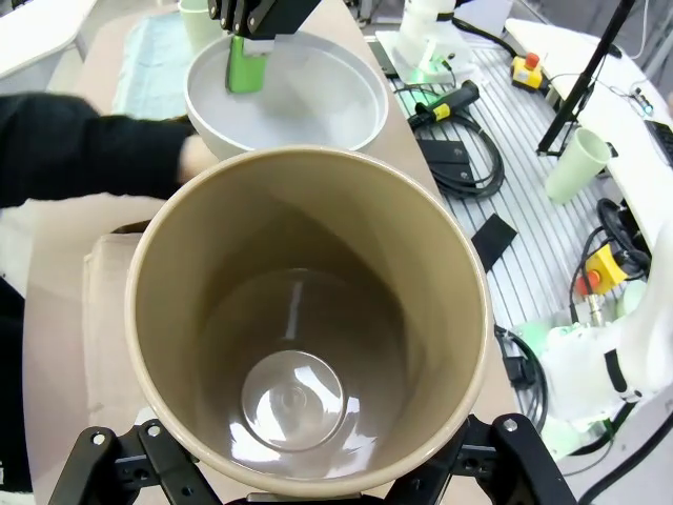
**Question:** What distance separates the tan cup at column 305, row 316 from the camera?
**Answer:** 159 mm

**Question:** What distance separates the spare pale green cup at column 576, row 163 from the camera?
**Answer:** 594 mm

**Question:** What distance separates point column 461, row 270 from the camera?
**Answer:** 99 mm

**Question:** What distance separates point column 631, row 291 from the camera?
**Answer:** 556 mm

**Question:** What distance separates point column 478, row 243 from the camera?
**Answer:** 628 mm

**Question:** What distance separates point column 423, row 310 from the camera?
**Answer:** 121 mm

